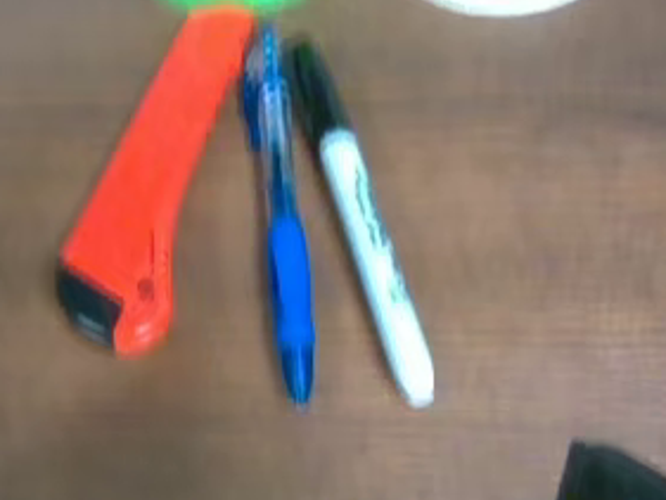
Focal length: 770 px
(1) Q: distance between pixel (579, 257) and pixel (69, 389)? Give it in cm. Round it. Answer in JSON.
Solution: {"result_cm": 16}
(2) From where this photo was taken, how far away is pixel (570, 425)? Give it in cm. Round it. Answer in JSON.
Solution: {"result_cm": 22}
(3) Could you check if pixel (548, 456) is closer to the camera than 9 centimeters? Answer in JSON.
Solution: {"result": false}
